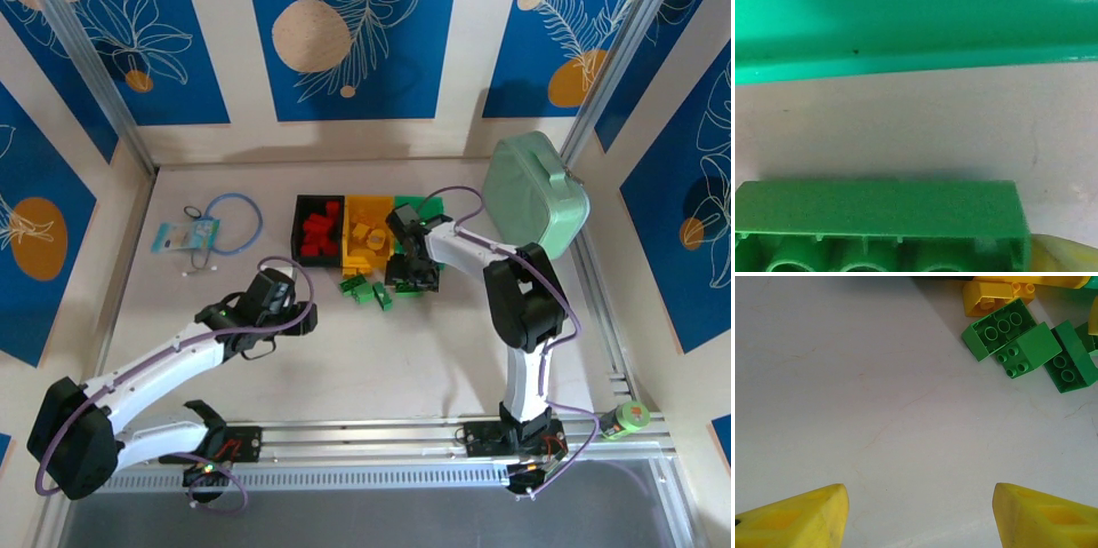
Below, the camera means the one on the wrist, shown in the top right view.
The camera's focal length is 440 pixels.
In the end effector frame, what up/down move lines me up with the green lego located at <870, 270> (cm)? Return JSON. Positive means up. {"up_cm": -0.7}
